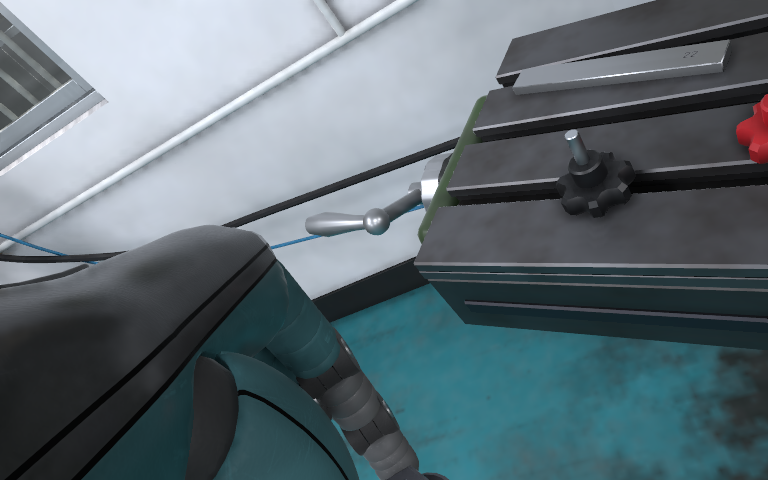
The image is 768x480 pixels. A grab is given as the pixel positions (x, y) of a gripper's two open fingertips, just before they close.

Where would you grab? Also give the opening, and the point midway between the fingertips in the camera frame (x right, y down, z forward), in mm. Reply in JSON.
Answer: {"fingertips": [[549, 194], [622, 143]], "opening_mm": 51, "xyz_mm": [120, -42, 348]}

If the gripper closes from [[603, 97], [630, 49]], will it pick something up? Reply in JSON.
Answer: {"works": true}

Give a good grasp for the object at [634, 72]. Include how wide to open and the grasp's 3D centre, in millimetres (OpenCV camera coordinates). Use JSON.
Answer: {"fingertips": [[601, 94], [621, 52]], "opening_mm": 44, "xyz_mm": [163, -119, 419]}

